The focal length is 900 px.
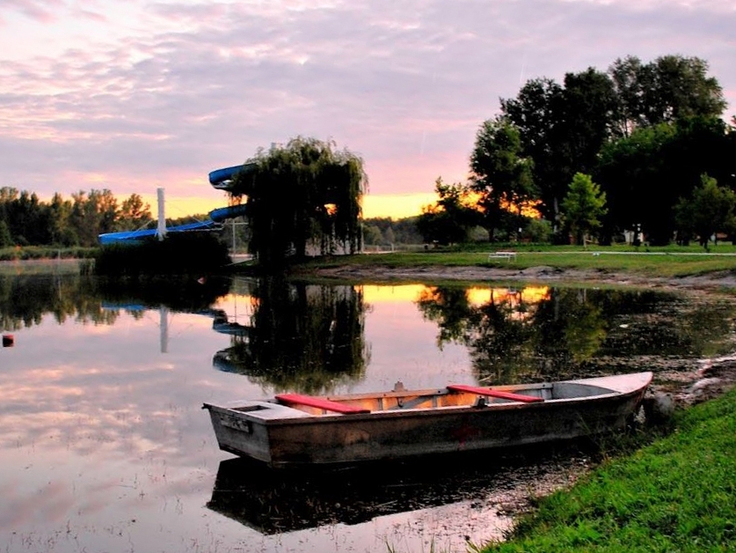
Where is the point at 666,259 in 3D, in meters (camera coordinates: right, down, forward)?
(15.45, -0.89, 47.79)

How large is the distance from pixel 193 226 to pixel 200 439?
61.8 m

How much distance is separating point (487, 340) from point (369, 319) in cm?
716

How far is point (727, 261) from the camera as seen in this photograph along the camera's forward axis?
140 feet

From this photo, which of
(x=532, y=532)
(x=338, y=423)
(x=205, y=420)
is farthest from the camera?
(x=205, y=420)

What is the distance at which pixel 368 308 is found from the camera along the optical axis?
34.1 meters

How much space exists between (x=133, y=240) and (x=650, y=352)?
5380 cm

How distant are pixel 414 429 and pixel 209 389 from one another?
6864mm

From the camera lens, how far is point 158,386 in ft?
57.3

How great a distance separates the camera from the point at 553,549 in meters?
7.48

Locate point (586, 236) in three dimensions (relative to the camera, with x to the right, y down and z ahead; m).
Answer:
(17.01, -3.13, 71.53)

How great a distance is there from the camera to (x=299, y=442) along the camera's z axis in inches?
416

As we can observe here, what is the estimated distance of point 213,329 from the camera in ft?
91.7

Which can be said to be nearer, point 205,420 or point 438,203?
point 205,420

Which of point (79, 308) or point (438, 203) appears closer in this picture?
point (79, 308)

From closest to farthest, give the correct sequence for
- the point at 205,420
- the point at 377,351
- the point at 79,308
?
the point at 205,420 → the point at 377,351 → the point at 79,308

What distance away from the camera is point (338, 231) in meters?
60.2

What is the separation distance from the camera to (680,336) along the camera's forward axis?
74.8 ft

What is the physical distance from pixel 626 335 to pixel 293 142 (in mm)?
41890

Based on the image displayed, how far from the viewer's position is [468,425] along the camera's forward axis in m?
11.5

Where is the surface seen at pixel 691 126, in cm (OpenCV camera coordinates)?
(2413, -1121, 6885)

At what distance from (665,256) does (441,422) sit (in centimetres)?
4135

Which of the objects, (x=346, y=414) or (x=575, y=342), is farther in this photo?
(x=575, y=342)
